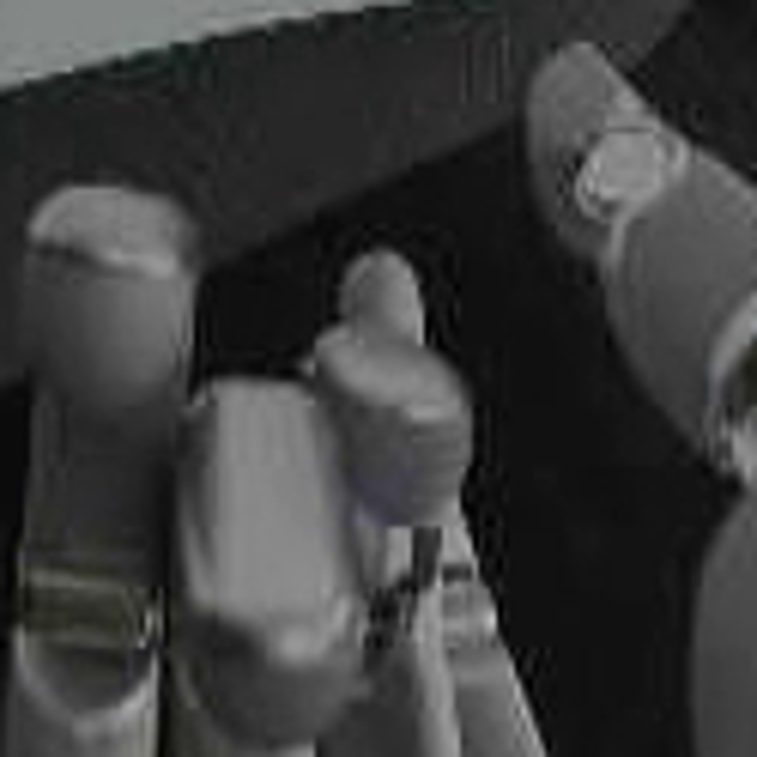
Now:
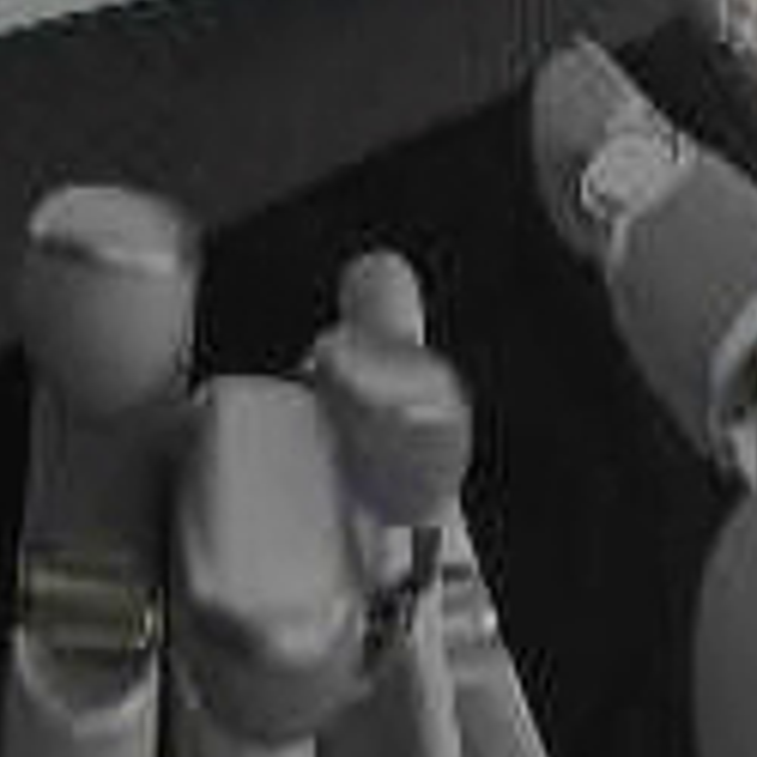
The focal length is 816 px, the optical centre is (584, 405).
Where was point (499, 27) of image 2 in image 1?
[448, 82]
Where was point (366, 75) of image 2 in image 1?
[319, 131]
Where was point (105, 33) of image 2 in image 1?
[48, 101]
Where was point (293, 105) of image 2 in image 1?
[245, 164]
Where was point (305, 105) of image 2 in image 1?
[258, 163]
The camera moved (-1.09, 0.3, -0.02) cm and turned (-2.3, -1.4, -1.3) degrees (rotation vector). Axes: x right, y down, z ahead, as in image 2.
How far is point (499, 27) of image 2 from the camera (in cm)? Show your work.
Match in image 1: (448, 82)
Lens distortion: too large to triangulate
Estimated depth ≈ 43.6 cm
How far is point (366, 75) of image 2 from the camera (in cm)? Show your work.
Match in image 1: (319, 131)
Lens distortion: too large to triangulate
Estimated depth ≈ 34.8 cm
